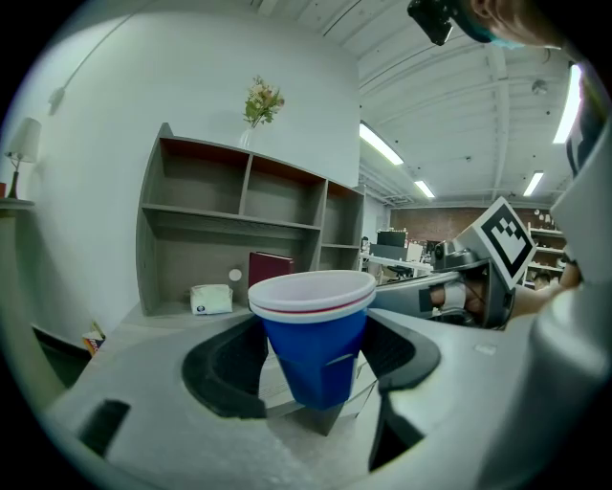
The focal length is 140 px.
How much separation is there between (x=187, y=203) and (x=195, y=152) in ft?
0.599

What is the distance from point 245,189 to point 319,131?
1.901ft

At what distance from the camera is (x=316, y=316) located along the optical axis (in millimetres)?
67

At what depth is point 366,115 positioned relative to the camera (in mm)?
1637

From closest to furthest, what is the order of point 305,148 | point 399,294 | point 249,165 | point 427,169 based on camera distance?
point 399,294 < point 249,165 < point 305,148 < point 427,169

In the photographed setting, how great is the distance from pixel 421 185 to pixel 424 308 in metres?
3.909

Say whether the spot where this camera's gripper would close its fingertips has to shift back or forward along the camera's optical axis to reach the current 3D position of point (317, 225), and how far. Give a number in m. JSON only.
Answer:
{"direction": "forward", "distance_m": 0.496}

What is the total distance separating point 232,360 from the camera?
64 millimetres

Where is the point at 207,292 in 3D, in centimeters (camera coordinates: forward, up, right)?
(42.1, -16.4, -34.6)

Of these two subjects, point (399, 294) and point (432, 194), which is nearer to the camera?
point (399, 294)

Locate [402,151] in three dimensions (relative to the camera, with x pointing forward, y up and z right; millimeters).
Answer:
(2246, 1815, 1829)

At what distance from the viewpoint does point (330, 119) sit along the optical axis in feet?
2.304

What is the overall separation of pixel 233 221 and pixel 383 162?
3.408m

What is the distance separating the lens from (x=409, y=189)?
362.6cm

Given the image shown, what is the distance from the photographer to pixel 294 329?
0.237 feet

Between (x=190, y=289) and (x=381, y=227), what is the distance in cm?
526.9

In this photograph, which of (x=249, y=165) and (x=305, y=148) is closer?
(x=249, y=165)

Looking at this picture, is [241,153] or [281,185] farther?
[281,185]

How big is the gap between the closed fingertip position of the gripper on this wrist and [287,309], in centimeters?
4.8

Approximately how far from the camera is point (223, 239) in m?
0.509

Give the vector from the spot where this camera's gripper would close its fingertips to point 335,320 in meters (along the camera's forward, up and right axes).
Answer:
(-0.040, 0.013, 0.006)

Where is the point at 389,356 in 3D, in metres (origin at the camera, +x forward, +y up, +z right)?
(0.070, -0.070, 0.051)

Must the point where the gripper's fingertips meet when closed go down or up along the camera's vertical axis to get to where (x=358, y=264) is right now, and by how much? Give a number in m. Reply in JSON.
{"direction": "down", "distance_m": 0.054}

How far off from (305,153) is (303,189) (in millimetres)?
191

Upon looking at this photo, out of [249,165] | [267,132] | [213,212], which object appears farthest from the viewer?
[267,132]

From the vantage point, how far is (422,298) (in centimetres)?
9.7

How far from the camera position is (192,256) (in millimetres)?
455
